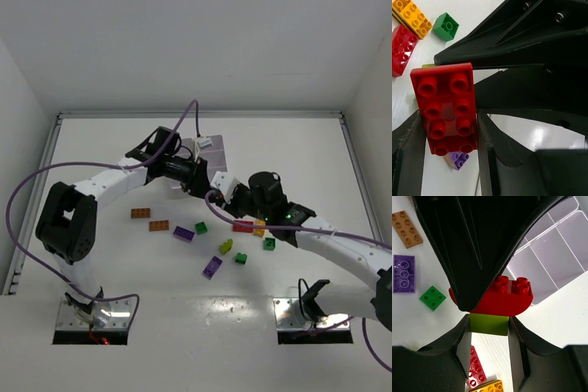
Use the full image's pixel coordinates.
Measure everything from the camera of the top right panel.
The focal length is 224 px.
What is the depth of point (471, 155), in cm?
39.0
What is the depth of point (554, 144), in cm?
60.5
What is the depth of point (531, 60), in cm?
12.4
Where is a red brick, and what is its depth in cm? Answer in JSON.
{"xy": [445, 90], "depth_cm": 12.2}
